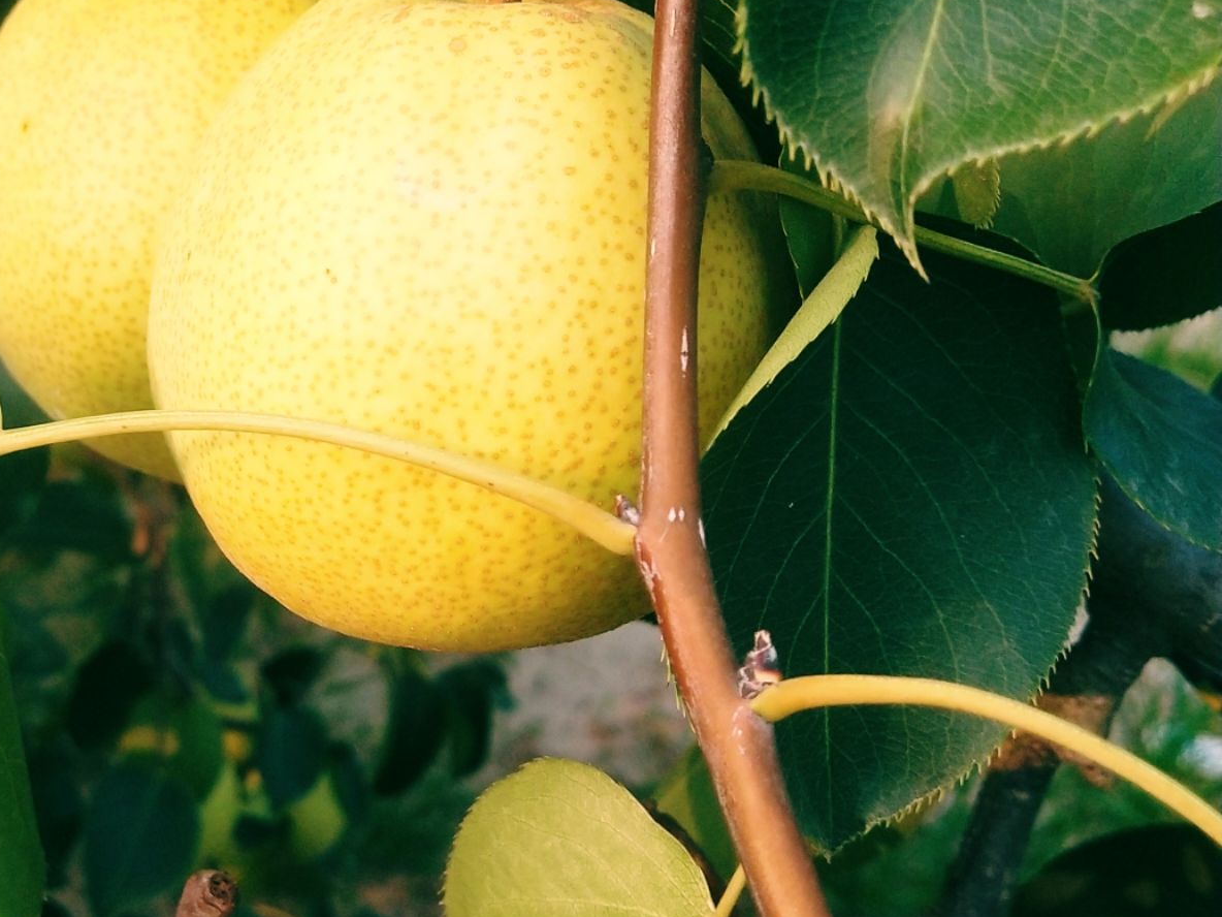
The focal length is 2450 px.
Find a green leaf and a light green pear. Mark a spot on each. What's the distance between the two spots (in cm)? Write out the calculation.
Green leaf: at (906, 526), depth: about 29.4 cm
Light green pear: at (122, 121), depth: about 33.3 cm
Difference across the image: about 11.2 cm
Depth difference = 33.3 - 29.4 = 3.9 cm
Distance = sqrt(difference across the image^2 + depth difference^2) = sqrt(11.2^2 + 3.9^2) = 11.9 cm
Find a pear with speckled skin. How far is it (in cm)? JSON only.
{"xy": [441, 304], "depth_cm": 26.6}
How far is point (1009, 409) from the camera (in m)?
0.294
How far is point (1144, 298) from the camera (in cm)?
33.7
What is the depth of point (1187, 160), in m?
0.304
